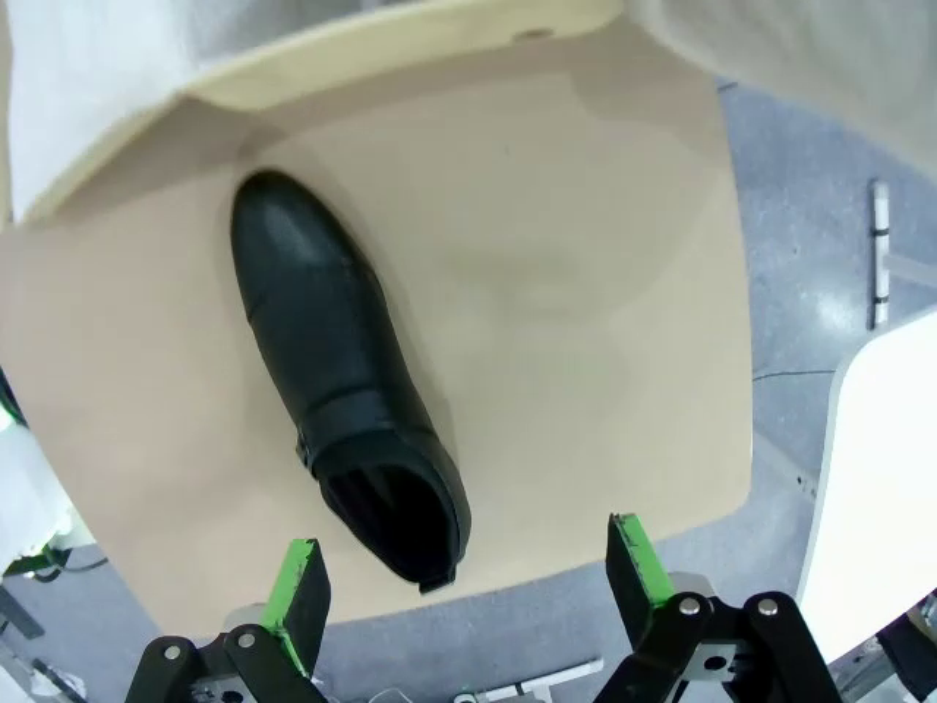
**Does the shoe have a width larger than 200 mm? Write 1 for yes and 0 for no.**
0

